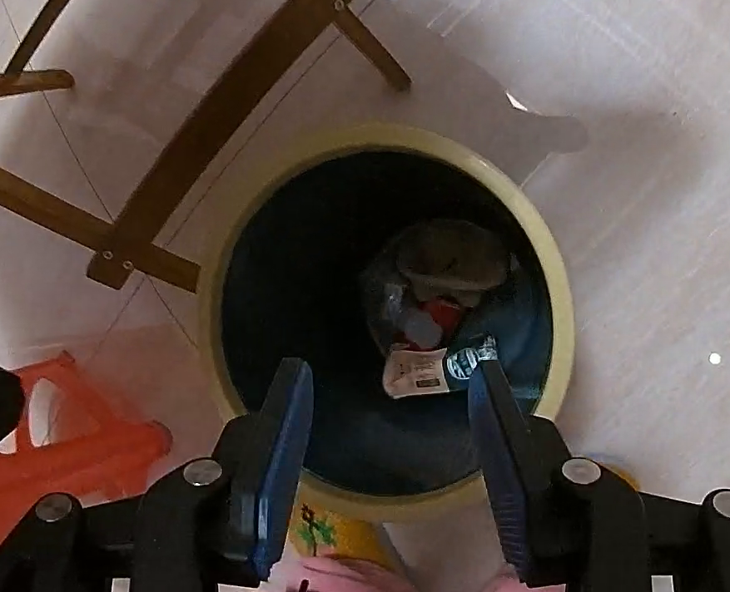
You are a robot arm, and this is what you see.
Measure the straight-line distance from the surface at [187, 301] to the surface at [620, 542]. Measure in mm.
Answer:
664mm
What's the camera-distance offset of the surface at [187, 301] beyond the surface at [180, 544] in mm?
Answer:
597mm
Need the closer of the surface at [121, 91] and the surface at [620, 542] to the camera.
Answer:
the surface at [620, 542]
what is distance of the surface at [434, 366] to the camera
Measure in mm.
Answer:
463mm
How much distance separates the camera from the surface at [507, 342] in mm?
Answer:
448mm
